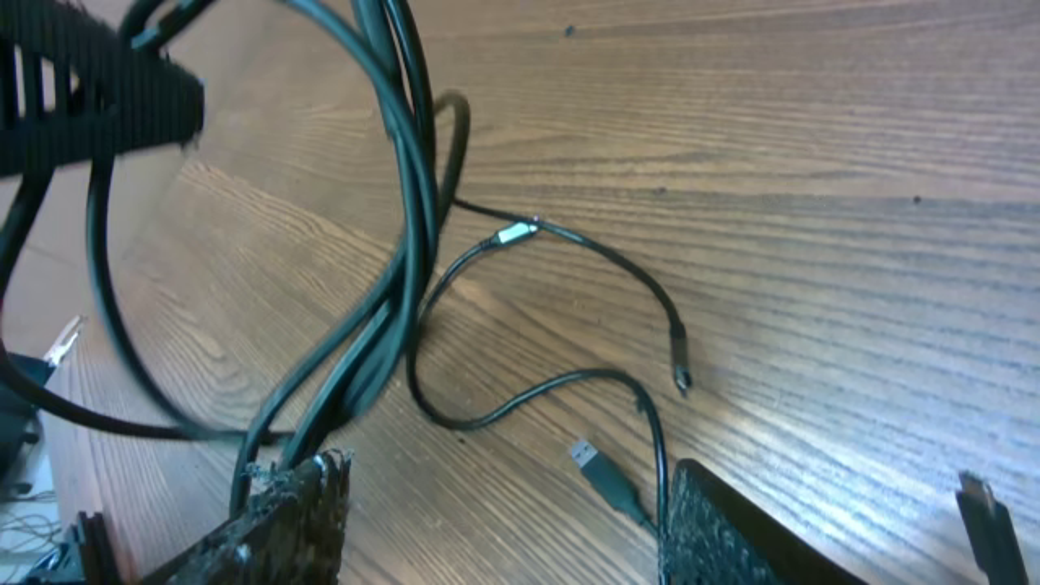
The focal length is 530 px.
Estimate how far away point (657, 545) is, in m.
0.227
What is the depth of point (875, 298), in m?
0.218
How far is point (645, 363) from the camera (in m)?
0.263
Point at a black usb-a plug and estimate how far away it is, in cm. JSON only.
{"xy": [608, 480], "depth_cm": 24.4}
